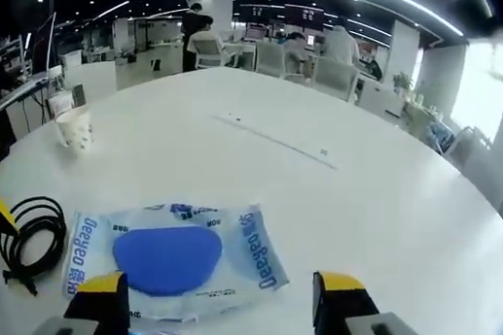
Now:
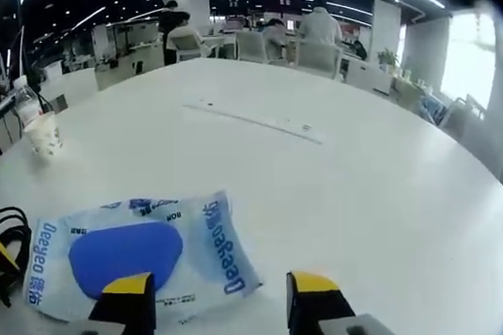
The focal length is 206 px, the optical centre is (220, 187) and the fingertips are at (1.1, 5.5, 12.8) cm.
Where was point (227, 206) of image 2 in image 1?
[261, 218]
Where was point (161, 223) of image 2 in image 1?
[203, 228]
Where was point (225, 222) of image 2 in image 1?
[260, 231]
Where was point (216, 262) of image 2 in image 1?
[251, 263]
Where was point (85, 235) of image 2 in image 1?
[127, 232]
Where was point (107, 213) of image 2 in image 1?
[150, 214]
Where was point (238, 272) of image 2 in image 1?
[270, 271]
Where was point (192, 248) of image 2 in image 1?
[230, 250]
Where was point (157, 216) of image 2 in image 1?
[198, 221]
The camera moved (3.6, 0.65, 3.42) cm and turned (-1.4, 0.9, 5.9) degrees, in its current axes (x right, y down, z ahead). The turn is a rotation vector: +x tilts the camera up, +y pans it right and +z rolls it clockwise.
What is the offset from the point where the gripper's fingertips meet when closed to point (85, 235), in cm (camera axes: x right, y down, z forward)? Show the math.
Match in image 1: (127, 232)
Lens distortion: too large to triangulate
Depth ≈ 16.4 cm
Right of the camera ≈ -13.1 cm
Down from the camera ≈ 4.6 cm
From the fingertips = (right, down, depth) − fingertips = (-13.1, 4.6, 16.4) − (1.1, 5.5, 12.8) = (-14.2, -0.9, 3.6) cm
Between the fingers? no
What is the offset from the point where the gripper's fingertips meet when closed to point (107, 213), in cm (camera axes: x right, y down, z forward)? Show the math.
Match in image 1: (150, 214)
Lens distortion: too large to triangulate
Depth ≈ 18.5 cm
Right of the camera ≈ -11.4 cm
Down from the camera ≈ 2.6 cm
From the fingertips = (right, down, depth) − fingertips = (-11.4, 2.6, 18.5) − (1.1, 5.5, 12.8) = (-12.5, -2.9, 5.7) cm
Between the fingers? no
